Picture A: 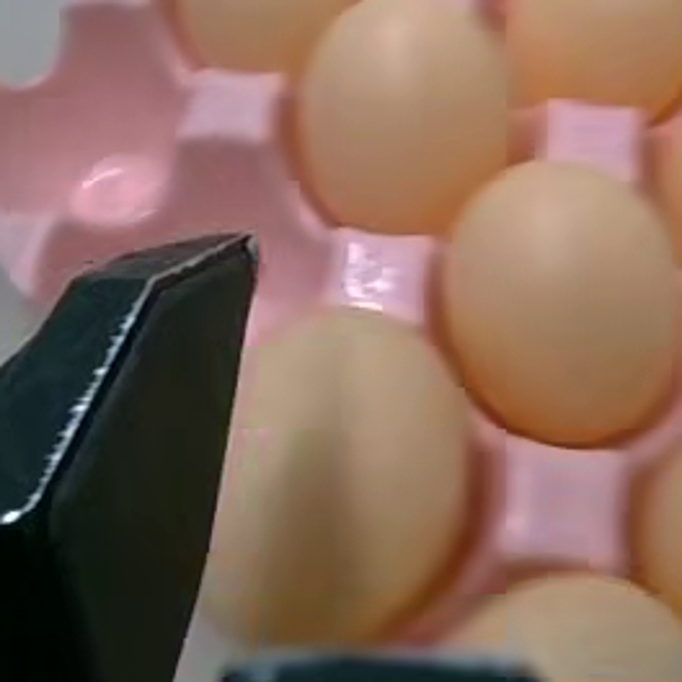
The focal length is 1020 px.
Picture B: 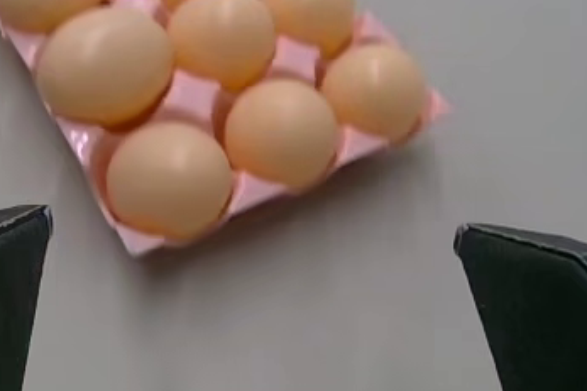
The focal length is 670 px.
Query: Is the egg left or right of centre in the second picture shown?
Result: left
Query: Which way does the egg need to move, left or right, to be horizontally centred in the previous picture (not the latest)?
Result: left
